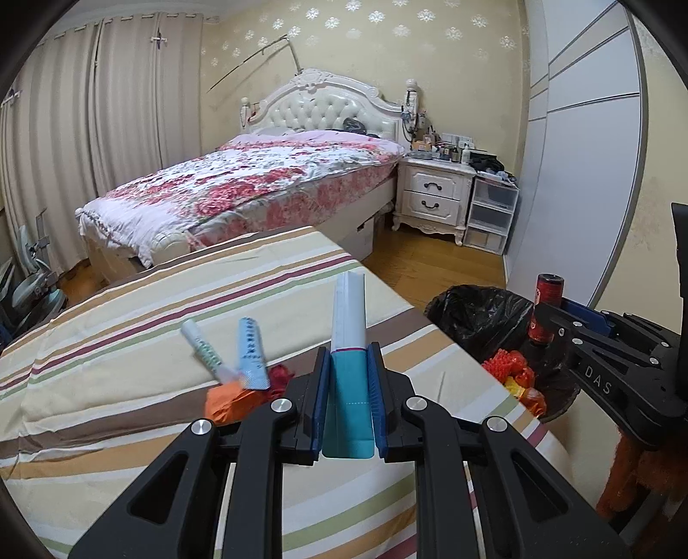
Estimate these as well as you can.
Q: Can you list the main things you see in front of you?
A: I see a striped cloth with tube-shaped items and an orange wrapper on it, a black-lined bin, another gripper holding a red cylinder, a bed, a white nightstand, clear drawers and curtains.
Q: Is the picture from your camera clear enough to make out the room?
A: Yes, the room is evenly lit and mostly sharp, though the corners of the picture are dark.
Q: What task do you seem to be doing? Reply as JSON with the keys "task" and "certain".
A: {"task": "clearing items off a striped surface, perhaps into a black-lined bin", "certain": false}
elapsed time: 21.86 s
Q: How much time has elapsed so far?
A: 21.86 s
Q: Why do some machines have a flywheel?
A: A flywheel stores rotational energy, which helps keep the machine's speed steady.
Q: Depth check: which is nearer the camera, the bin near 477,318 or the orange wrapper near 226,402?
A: Out of the bin near 477,318 and the orange wrapper near 226,402, closest to the camera is the orange wrapper.
